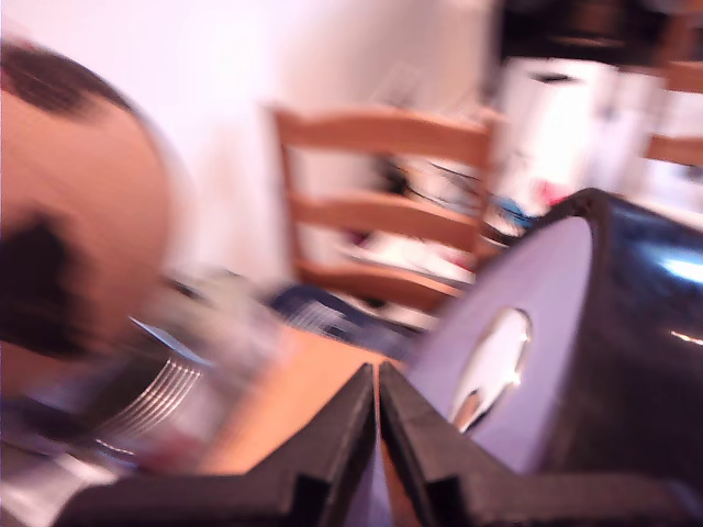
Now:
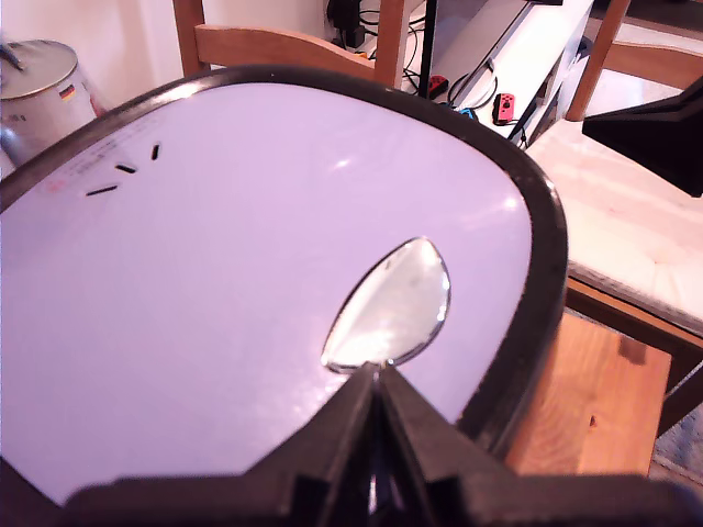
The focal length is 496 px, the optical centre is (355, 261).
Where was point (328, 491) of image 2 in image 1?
on the gripper
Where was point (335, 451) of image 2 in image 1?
on the gripper
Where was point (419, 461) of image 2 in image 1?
on the gripper
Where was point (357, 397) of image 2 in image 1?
on the gripper
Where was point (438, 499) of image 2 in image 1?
on the gripper
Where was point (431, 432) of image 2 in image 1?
on the gripper
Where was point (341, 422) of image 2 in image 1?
on the gripper
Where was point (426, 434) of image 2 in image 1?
on the gripper
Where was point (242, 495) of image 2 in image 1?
on the gripper
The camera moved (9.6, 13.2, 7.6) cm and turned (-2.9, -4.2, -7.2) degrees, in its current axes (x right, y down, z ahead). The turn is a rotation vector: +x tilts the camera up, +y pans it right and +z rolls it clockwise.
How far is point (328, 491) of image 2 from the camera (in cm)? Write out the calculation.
In image 1: it moves with the camera, so can't triangulate
Depth by eye: about 7.4 cm
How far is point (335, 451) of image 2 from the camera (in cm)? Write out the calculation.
In image 1: it moves with the camera, so can't triangulate
Depth by eye: about 8.6 cm
